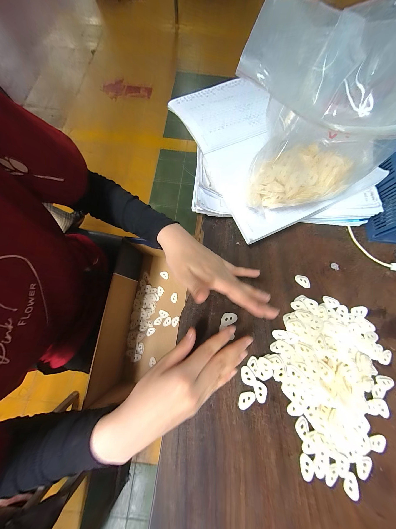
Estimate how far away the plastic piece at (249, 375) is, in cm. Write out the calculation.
Edges: (241, 368), (253, 385)
Actual size: about 3.0 cm
Size in the image = sqrt((253 - 241)^2 + (385 - 368)^2) = 21 px
Focal length: about 170 px
Depth = focal length * actual size / size in the image = 170 * 3.0 / 21 = 24.3 cm
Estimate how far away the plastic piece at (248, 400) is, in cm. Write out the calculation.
Edges: (245, 391), (245, 410)
Actual size: about 2.5 cm
Size in the image = 410 - 391 = 19 px
Depth = focal length * actual size / size in the image = 170 * 2.5 / 19 = 22.4 cm
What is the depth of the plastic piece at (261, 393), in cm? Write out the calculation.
Edges: (260, 381), (260, 403)
Actual size: about 3.0 cm
Size in the image = 403 - 381 = 22 px
Depth = focal length * actual size / size in the image = 170 * 3.0 / 22 = 23.2 cm
